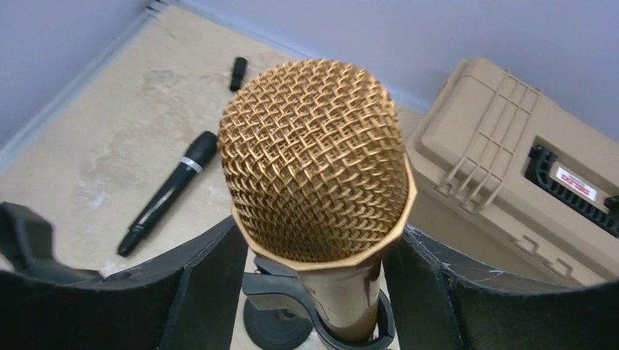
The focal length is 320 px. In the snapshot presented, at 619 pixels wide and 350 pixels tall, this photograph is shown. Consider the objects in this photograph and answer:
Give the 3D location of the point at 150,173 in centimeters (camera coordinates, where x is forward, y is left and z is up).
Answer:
(53.5, 28.1, 1.1)

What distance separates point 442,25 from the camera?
1.806 feet

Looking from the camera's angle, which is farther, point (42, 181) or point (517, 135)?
point (42, 181)

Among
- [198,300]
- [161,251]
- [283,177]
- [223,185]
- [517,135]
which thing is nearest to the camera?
[283,177]

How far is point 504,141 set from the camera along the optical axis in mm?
414

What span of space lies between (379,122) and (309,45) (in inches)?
27.19

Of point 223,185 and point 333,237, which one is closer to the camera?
point 333,237

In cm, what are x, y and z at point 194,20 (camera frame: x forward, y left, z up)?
(69.2, 26.6, 35.1)

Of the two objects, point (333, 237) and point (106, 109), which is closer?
point (333, 237)

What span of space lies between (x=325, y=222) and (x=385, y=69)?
2.190 ft

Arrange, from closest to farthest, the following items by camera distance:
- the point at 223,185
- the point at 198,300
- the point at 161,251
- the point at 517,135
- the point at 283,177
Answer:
1. the point at 283,177
2. the point at 198,300
3. the point at 517,135
4. the point at 161,251
5. the point at 223,185

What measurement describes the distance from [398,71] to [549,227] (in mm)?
415

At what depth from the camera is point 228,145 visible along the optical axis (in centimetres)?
7.0

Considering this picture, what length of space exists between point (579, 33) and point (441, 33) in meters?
0.203

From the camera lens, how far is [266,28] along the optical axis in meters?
0.700

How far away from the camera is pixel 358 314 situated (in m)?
0.139

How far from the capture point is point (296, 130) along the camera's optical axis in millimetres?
64

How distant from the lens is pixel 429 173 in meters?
0.409

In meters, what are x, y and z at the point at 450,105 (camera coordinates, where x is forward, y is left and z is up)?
(0.429, -0.184, 0.101)

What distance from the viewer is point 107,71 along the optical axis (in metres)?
0.601

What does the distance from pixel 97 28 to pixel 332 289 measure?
2.514 ft

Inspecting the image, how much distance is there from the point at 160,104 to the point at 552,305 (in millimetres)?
654

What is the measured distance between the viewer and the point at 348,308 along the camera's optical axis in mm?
125
